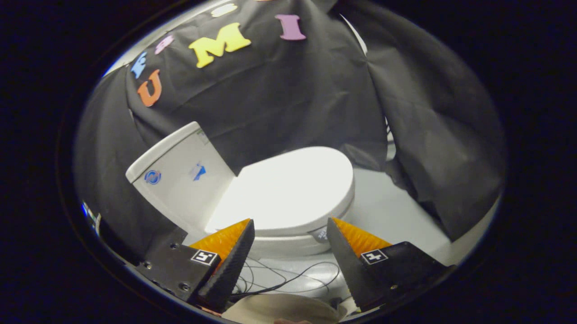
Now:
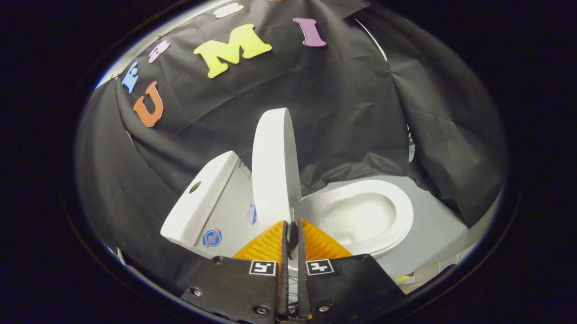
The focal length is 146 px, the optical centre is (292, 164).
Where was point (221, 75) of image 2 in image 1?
[207, 66]
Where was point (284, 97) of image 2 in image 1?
[259, 84]
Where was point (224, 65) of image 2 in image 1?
[211, 58]
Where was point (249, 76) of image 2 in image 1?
[230, 66]
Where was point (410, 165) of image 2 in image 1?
[390, 161]
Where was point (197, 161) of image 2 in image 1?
hidden
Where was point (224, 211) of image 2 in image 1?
[170, 161]
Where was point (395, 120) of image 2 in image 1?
[373, 111]
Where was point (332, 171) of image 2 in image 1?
hidden
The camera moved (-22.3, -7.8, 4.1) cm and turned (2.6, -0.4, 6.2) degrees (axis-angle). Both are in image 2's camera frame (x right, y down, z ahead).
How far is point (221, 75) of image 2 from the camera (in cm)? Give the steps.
Match in image 1: (207, 66)
Lens distortion: too large to triangulate
Depth ~ 59.1 cm
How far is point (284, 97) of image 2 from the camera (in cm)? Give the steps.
Match in image 1: (259, 84)
Lens distortion: too large to triangulate
Depth ~ 77.9 cm
